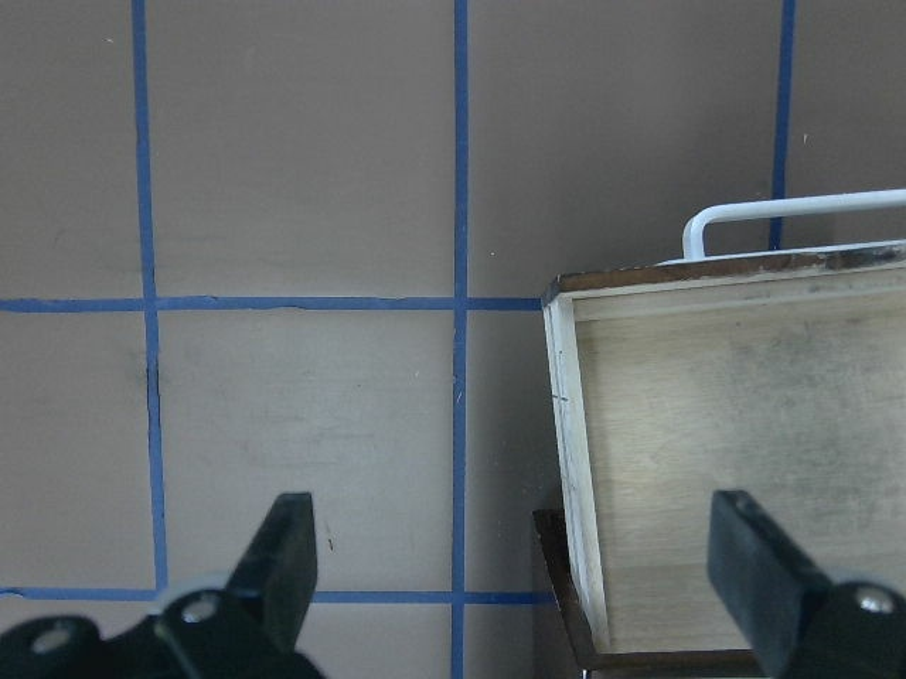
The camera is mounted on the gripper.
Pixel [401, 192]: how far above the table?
0.0 centimetres
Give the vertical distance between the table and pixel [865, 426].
11.3 centimetres
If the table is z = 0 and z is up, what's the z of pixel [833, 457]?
11.6 centimetres
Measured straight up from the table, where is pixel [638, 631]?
12.9 centimetres
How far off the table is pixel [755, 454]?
11.5 centimetres
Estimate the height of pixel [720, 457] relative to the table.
11.6 centimetres
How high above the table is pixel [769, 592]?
39.9 centimetres
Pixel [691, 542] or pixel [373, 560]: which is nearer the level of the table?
pixel [373, 560]
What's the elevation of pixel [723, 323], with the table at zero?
10.7 centimetres
